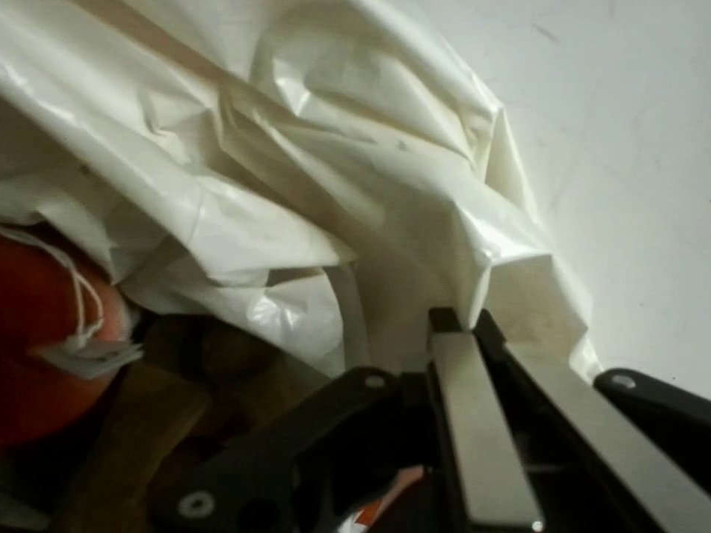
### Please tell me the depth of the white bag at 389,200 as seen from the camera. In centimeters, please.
14.0 centimeters.

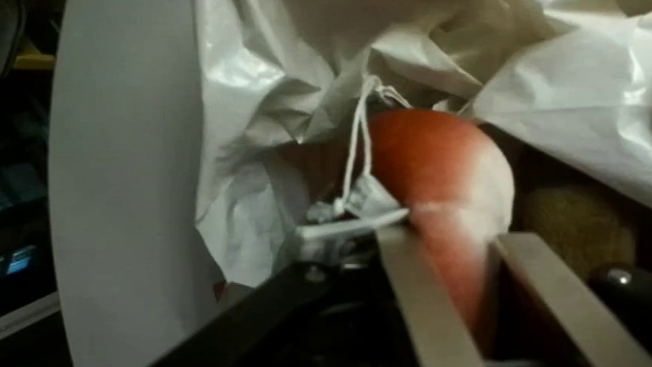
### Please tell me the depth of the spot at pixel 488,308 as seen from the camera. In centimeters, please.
13.1 centimeters.

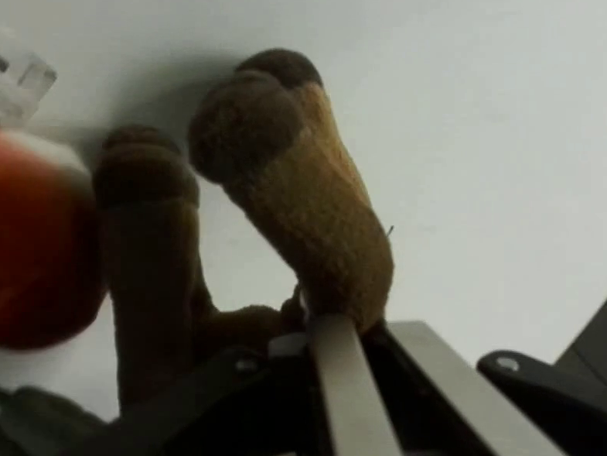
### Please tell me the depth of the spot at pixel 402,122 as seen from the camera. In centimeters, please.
23.3 centimeters.

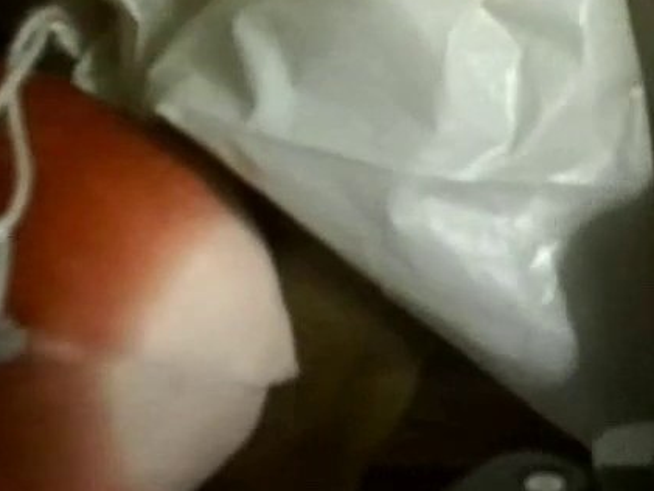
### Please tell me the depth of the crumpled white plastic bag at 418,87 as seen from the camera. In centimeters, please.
13.9 centimeters.

